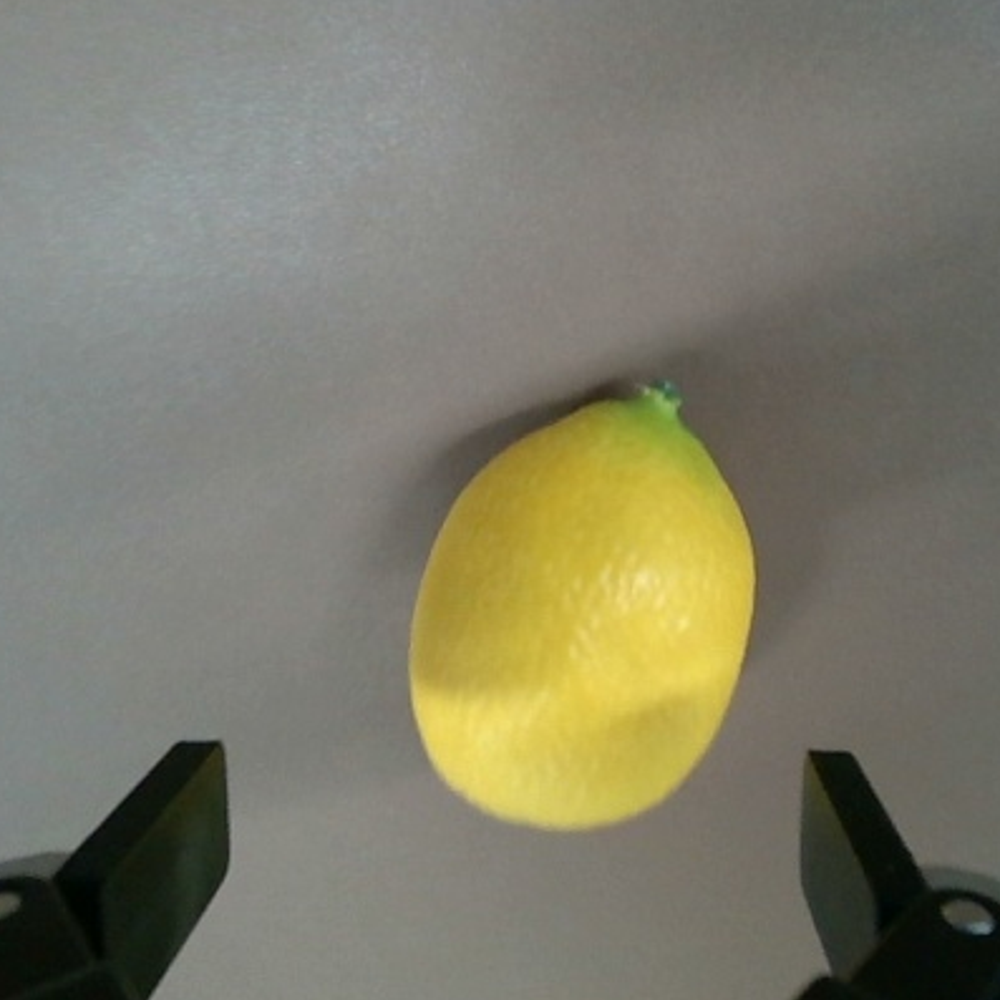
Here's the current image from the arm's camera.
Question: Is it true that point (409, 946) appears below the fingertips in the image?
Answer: Yes

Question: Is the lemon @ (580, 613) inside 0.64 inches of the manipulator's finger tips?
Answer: No

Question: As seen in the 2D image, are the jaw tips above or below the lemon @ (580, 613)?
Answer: Below

